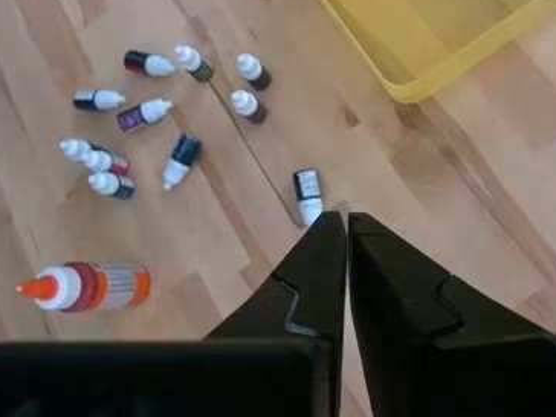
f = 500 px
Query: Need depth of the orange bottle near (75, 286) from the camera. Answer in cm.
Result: About 32.6 centimetres.
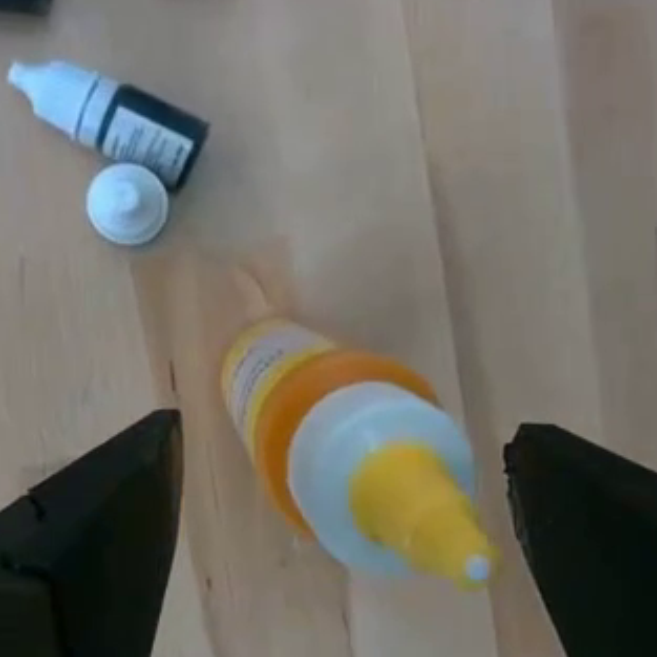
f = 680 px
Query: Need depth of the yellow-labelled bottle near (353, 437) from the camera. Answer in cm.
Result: About 10.0 centimetres.
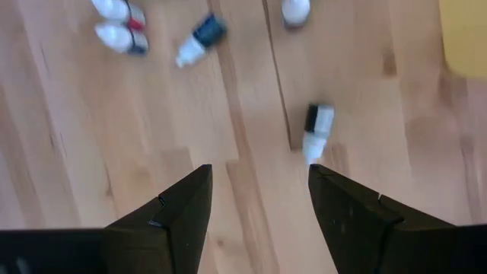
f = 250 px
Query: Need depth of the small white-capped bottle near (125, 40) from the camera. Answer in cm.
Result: About 18.5 centimetres.
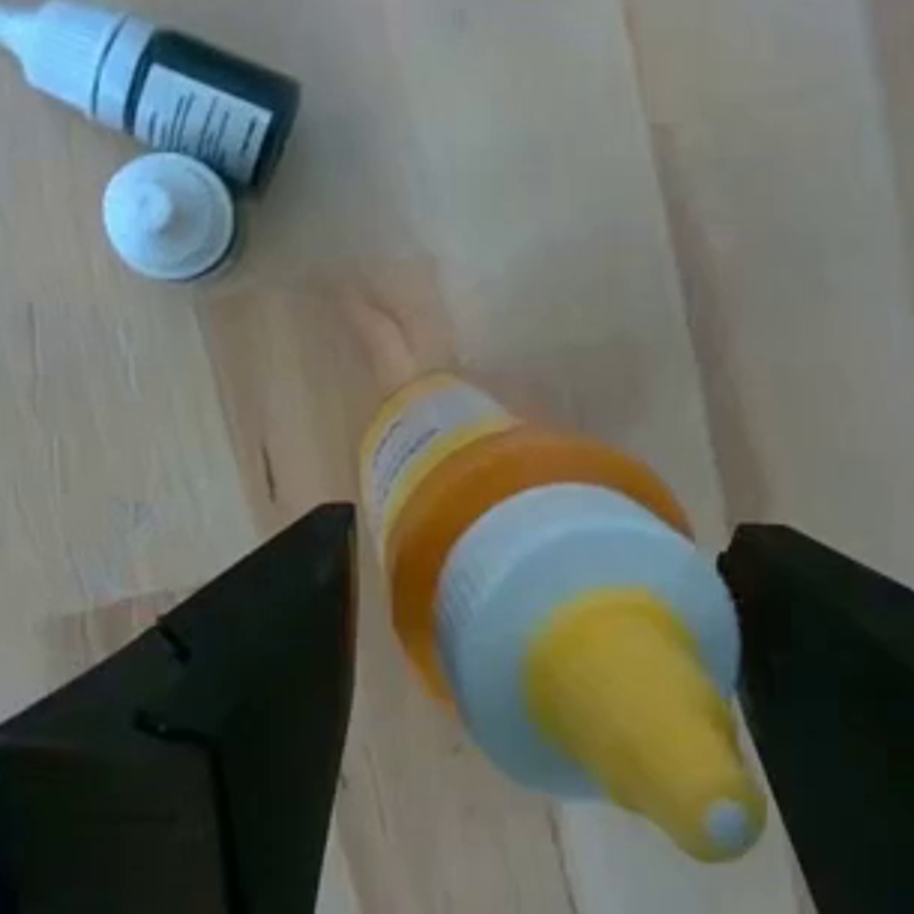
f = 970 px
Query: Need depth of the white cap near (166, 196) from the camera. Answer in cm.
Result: About 12.6 centimetres.
